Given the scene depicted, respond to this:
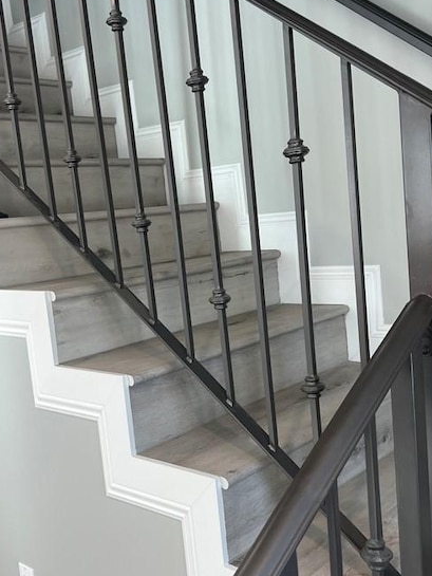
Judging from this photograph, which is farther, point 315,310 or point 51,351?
point 315,310

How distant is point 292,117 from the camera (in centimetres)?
133

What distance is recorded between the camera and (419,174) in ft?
3.81

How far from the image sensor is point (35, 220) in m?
2.05

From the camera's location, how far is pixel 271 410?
151cm

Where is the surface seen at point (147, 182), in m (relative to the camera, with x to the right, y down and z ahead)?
(-0.27, -0.42, 2.77)

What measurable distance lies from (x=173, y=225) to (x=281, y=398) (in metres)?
0.70

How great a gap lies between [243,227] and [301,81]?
57cm

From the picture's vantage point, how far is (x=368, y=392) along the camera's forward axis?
1.06 meters

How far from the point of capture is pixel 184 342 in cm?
192

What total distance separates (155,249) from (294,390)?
0.69m

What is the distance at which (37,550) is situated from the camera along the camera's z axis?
2000mm

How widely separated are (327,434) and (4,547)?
4.89 feet

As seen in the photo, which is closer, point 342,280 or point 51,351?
point 51,351

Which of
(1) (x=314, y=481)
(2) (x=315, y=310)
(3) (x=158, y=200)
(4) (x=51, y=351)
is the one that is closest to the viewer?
(1) (x=314, y=481)

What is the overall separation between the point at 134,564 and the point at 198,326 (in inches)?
28.9

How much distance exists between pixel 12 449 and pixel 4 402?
5.6 inches

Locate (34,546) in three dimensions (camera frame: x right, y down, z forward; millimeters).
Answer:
(-528, 752, 2010)

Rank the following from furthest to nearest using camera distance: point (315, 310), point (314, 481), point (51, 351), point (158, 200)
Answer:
point (158, 200) → point (315, 310) → point (51, 351) → point (314, 481)

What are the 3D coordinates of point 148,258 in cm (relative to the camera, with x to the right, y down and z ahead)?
(-16, -7, 168)

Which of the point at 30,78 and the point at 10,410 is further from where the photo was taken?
the point at 30,78

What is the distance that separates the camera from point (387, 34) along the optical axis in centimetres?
219

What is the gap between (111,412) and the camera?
166cm
